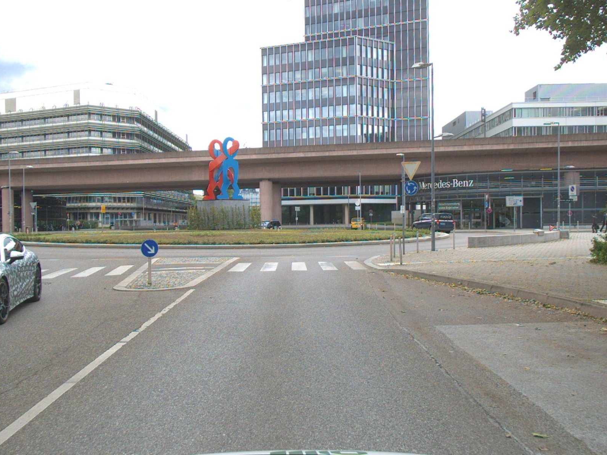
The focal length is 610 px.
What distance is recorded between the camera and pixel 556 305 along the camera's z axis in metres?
10.7

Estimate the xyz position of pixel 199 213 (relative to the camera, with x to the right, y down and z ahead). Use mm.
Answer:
(-8691, -1097, 50831)

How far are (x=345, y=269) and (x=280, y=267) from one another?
8.65 feet

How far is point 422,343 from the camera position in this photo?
25.9ft

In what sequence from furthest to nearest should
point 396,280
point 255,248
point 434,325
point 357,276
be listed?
point 255,248 → point 357,276 → point 396,280 → point 434,325

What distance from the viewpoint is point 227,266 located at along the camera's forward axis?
2088 centimetres

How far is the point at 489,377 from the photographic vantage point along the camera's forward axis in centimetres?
625

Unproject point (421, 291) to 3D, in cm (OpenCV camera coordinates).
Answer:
(257, 134, 1346)

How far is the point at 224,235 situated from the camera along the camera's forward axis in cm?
3962

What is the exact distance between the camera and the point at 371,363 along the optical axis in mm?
6736

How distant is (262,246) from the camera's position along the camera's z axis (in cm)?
3384

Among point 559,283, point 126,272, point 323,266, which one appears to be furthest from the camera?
point 323,266

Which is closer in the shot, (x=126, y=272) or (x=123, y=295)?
(x=123, y=295)

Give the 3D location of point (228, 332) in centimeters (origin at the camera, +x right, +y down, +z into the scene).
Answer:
(-106, 141, 864)

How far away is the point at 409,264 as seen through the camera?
20.6 metres

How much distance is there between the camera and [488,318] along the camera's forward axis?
32.0 ft

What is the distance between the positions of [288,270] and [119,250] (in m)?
16.6

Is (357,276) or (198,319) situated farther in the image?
(357,276)

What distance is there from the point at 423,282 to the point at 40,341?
966 centimetres

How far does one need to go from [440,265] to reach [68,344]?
13.9m

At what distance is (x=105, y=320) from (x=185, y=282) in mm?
5451

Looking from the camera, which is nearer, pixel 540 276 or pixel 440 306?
pixel 440 306

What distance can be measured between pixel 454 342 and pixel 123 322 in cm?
491
